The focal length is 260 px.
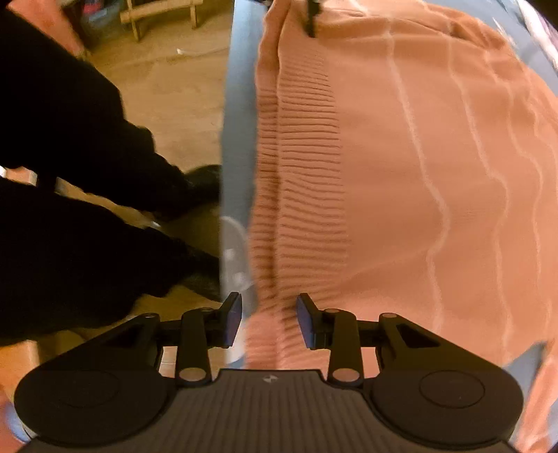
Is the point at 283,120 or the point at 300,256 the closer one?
the point at 300,256

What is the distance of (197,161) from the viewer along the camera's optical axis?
760 mm

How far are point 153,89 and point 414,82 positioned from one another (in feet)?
3.058

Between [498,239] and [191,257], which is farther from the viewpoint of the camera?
[191,257]

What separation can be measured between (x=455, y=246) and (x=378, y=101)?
0.142m

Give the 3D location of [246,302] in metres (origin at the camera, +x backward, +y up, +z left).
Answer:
(-0.153, -0.038, 0.017)

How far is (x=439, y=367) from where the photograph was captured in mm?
54

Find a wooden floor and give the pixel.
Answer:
[174,80]

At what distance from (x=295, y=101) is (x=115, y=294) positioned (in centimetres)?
34.2

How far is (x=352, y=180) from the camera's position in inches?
7.33

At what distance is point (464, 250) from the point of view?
0.182m

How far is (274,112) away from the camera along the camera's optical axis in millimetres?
180

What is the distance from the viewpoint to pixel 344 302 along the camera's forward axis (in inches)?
6.64

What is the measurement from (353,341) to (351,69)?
0.231 meters

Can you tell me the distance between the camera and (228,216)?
0.625ft

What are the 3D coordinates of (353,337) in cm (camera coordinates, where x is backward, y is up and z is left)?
(-7.8, -3.2, -2.5)

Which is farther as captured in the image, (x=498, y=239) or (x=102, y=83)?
(x=102, y=83)

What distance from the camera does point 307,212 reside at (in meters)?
0.170
